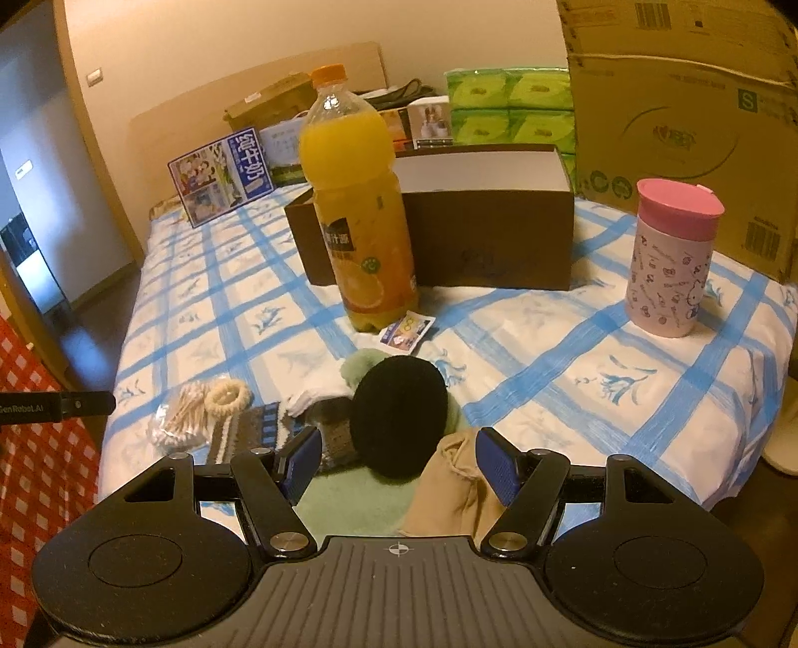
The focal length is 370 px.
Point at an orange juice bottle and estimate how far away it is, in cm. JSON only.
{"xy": [347, 156], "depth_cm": 28.8}
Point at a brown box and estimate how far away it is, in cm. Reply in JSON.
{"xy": [489, 212], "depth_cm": 35.6}
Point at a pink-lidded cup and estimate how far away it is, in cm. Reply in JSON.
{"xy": [677, 215], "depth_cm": 23.1}
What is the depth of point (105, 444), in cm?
33.6
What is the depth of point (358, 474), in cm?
24.6
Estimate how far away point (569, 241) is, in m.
0.35
